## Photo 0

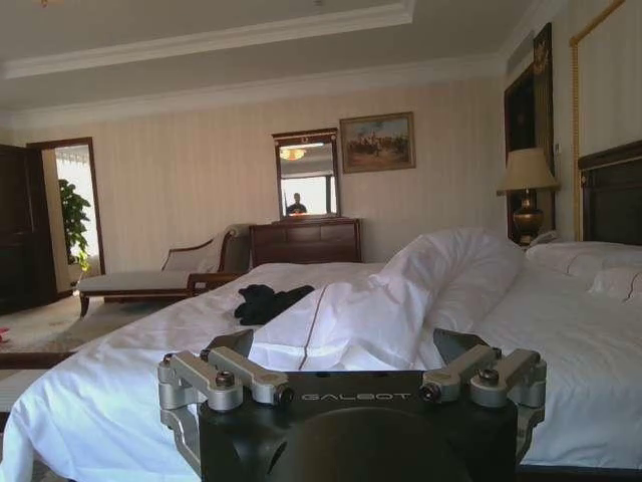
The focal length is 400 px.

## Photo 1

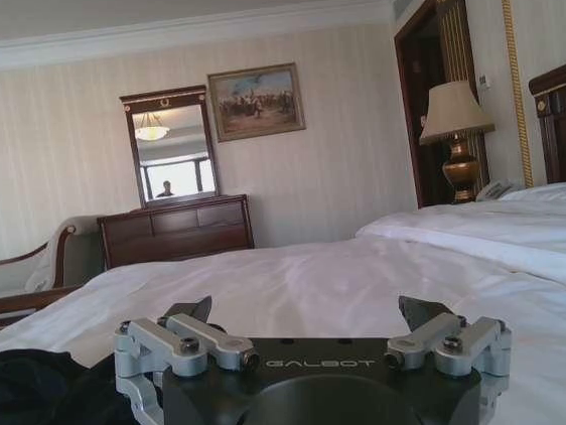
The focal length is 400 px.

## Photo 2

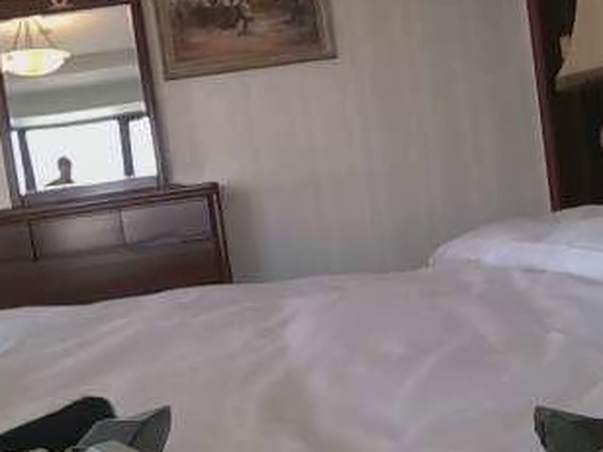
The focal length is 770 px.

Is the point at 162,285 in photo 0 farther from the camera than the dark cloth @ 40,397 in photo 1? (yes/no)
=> Yes
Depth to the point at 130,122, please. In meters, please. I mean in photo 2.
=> 3.47
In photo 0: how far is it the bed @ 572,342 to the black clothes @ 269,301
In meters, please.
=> 0.82
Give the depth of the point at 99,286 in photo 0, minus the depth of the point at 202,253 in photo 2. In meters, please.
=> 1.09
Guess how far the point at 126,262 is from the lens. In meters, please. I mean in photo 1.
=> 3.05
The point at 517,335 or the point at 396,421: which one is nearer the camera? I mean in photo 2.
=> point at 396,421
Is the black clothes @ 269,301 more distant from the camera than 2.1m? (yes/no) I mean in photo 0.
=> No
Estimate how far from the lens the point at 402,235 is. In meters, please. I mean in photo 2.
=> 3.61
